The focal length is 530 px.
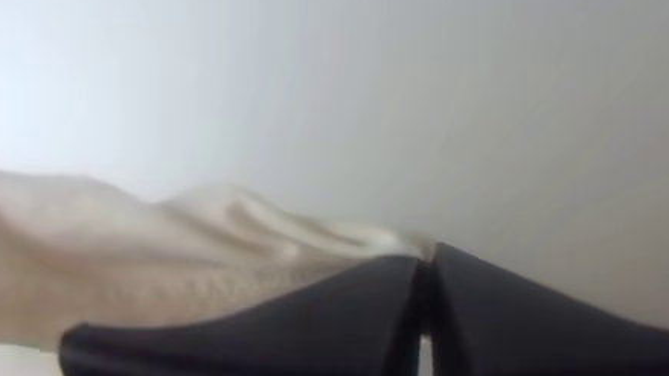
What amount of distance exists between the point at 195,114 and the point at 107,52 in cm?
14.6

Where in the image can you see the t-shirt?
(95, 258)

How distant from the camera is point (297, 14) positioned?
0.534m

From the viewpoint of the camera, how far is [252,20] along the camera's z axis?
1.784ft

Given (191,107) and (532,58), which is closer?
(532,58)

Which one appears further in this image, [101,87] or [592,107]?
[101,87]

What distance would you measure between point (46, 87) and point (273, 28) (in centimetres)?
32.9

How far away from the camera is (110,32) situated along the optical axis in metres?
0.577

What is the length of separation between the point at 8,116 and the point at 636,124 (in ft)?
2.633

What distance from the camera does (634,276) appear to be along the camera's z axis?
52.9 cm

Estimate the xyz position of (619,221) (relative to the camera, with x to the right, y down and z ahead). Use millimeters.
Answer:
(312, 45, 520)

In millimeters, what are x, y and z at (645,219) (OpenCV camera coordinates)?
(345, 45, 515)

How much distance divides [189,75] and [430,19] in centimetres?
27.3

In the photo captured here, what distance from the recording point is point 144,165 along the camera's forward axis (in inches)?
23.48

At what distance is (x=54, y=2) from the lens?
0.587 m

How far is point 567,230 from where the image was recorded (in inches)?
20.91

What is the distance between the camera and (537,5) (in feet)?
1.608
